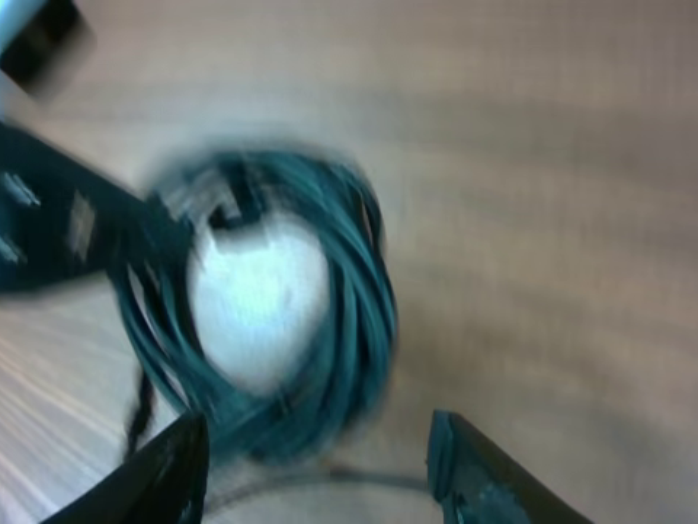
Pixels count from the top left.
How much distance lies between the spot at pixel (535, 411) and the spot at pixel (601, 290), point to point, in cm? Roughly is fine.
9 cm.
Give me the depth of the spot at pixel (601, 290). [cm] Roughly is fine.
30 cm.
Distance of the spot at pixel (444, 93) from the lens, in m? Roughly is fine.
0.38 m.
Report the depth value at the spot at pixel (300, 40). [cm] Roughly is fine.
45 cm.
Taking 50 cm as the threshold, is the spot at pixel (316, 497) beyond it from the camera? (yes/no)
No.
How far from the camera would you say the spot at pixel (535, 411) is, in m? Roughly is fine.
0.29 m.
